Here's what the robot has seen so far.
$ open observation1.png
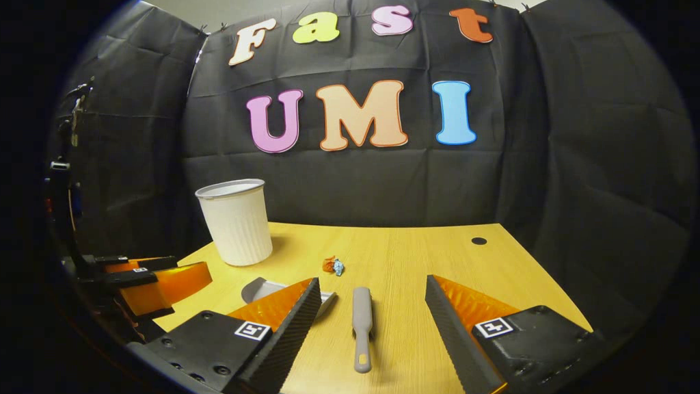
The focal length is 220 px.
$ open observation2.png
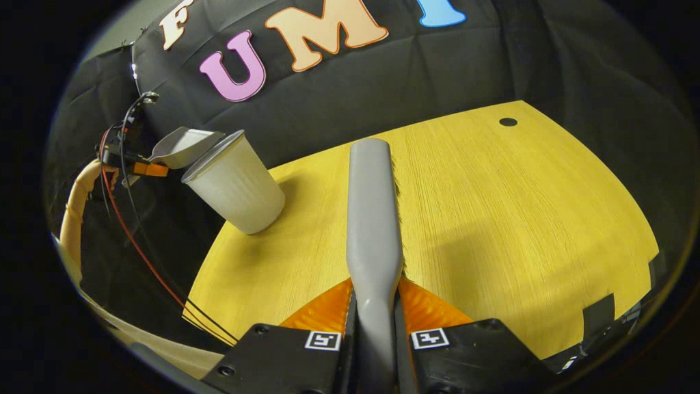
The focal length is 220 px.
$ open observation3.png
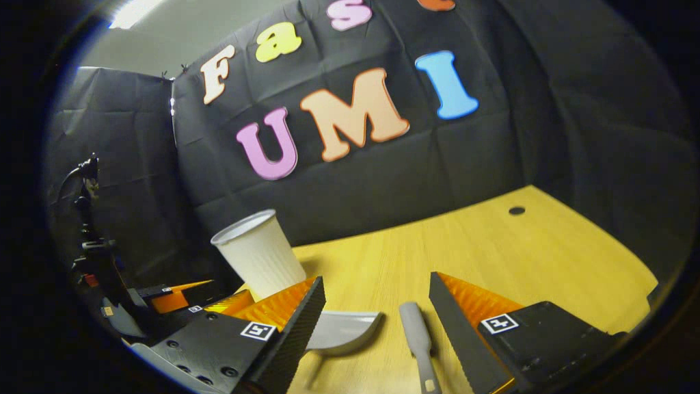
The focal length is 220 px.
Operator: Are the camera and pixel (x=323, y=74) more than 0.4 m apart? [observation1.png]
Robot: Yes.
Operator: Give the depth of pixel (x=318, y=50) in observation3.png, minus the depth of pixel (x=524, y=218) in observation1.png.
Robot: -0.321 m.
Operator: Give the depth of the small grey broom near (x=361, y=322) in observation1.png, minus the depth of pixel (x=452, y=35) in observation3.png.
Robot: -0.066 m.
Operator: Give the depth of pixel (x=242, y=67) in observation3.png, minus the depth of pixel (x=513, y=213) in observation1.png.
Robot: -0.274 m.
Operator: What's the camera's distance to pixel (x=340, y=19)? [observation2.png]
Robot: 0.559 m.
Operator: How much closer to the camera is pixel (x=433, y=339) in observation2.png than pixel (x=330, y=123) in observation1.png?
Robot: 0.829 m.
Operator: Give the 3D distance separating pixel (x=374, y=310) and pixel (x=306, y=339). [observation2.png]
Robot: 0.042 m.
